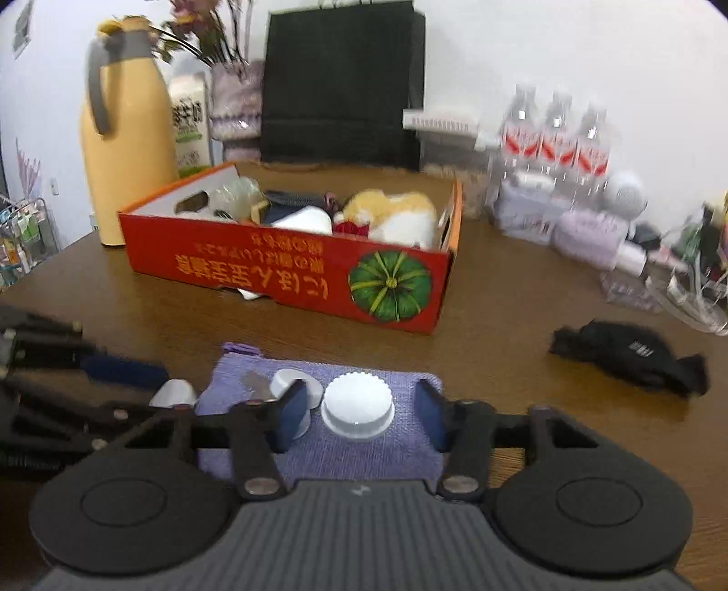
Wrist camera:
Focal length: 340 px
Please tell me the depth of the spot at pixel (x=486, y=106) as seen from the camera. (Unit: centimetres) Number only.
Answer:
46
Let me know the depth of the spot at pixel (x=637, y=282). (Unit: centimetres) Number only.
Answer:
34
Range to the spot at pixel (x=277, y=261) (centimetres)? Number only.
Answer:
25
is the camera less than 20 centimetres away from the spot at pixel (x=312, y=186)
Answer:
no
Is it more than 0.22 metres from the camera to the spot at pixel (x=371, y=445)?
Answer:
no
